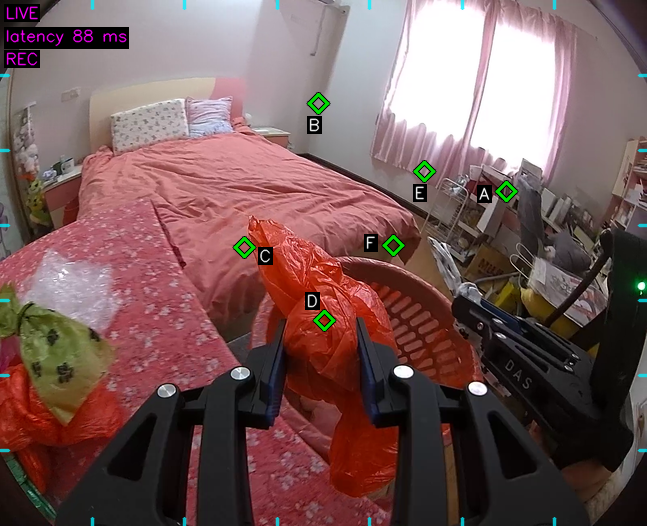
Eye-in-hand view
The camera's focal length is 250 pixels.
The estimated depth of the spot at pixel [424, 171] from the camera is 2.1 meters.
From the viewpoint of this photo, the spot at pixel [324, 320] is 0.1 meters away.
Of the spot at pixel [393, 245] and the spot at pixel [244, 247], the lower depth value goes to the spot at pixel [244, 247].
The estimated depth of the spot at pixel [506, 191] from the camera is 1.4 meters.
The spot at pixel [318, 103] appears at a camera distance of 2.7 meters.
